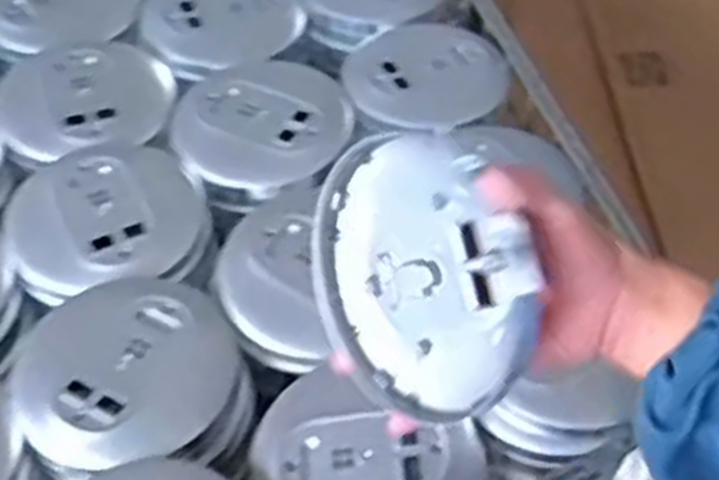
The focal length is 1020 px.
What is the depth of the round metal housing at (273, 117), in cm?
82.0
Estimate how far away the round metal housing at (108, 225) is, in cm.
74.4
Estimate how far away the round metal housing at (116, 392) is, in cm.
66.4
